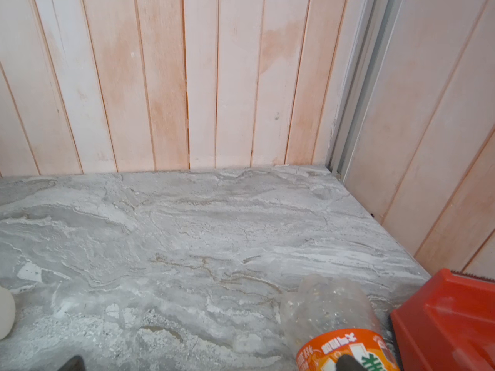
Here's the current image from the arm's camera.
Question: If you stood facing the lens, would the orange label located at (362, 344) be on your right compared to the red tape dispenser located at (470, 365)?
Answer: yes

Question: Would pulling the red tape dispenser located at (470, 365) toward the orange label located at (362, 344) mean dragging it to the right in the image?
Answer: no

